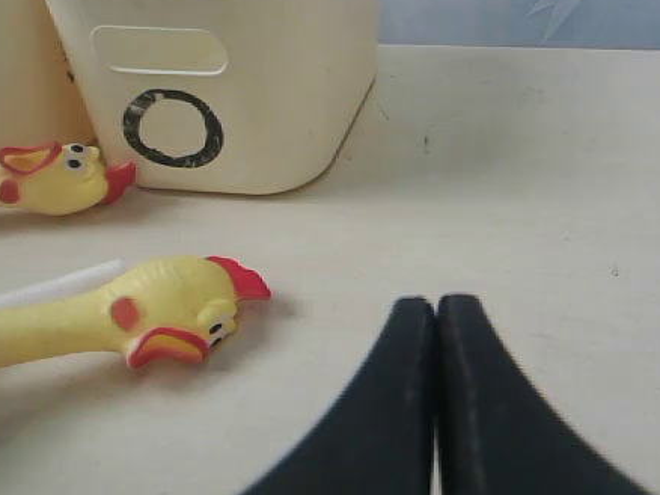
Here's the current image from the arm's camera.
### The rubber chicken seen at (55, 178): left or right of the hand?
left

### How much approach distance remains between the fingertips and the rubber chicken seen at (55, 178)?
approximately 12.4 in

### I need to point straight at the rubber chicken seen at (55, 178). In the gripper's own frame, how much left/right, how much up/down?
left by 8.8 in / down by 3.9 in

